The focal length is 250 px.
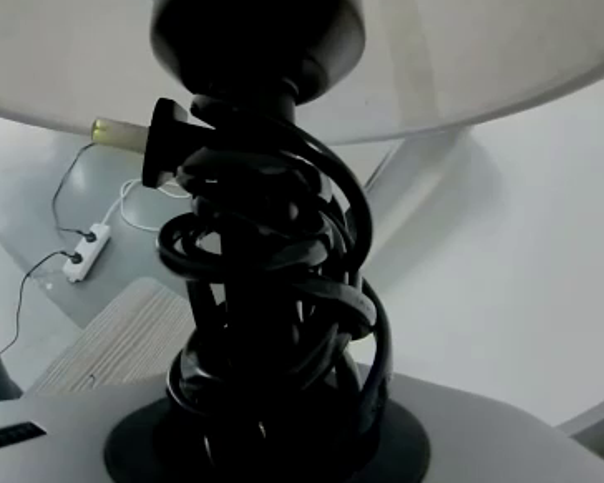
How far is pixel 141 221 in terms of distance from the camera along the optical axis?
742 millimetres

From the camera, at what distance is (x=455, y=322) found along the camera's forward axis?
0.43 m

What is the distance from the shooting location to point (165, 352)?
0.618ft

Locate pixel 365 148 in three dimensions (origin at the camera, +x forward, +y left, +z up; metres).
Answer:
(0.650, -0.177, 0.252)

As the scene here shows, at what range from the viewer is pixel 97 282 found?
552 mm

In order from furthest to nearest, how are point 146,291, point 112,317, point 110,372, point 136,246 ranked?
point 136,246 > point 146,291 > point 112,317 > point 110,372

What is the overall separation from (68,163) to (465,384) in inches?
54.17

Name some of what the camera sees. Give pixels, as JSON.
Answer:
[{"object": "cord-wrapped stem", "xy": [261, 282]}]

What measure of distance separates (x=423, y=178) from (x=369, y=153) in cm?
39.2

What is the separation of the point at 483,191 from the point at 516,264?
0.25 m

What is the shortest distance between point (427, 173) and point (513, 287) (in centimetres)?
68.4

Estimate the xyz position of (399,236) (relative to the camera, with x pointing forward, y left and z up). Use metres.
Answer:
(0.883, -0.352, 0.015)

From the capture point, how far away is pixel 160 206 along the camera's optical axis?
81.7cm

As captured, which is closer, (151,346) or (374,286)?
(151,346)

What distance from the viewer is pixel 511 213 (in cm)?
41.5

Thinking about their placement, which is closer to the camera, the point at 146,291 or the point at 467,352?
the point at 146,291

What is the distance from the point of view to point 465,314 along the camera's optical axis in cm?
41.3

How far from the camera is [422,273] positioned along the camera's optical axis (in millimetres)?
623
